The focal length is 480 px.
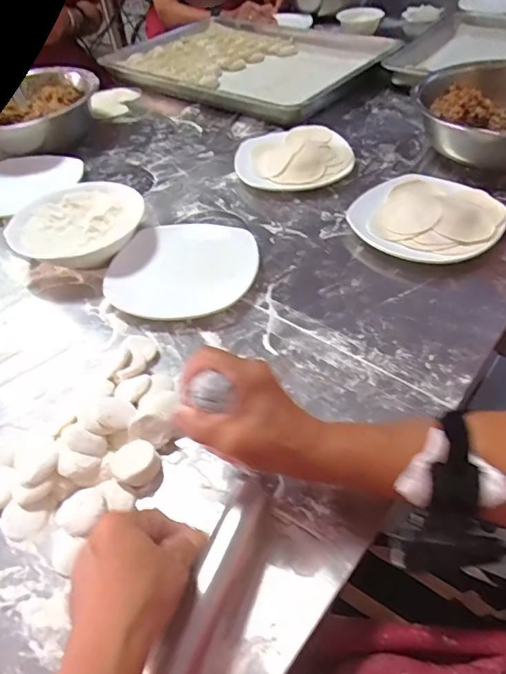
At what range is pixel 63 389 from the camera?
486 millimetres

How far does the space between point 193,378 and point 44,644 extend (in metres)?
0.215

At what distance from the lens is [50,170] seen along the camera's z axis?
79.5 cm

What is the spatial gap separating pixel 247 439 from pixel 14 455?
24.1 cm

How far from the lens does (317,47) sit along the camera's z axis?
1086 millimetres

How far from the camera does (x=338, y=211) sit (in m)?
0.673

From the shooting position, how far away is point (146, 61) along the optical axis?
3.570 feet

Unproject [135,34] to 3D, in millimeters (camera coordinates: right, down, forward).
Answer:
(-376, -969, 1522)

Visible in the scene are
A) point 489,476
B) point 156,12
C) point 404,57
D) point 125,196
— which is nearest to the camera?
point 489,476

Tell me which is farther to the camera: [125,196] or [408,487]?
[125,196]

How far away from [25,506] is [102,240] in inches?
12.99

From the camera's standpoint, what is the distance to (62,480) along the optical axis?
0.404 meters

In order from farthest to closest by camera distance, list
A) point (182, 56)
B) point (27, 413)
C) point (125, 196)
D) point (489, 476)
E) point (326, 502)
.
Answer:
point (182, 56)
point (125, 196)
point (27, 413)
point (326, 502)
point (489, 476)

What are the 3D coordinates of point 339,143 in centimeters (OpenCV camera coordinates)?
(13.6, -30.3, 74.6)

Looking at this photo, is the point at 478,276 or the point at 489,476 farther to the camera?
the point at 478,276

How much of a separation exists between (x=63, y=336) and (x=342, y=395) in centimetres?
31.9

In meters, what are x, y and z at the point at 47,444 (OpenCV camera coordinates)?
(-0.185, 0.097, 0.430)

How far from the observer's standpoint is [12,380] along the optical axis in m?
0.509

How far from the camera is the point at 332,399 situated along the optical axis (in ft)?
1.492

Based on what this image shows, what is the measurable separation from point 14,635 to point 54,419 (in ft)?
0.585

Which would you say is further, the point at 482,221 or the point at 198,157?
the point at 198,157

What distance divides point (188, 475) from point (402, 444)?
0.184 metres

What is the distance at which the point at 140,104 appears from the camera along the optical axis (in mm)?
1049
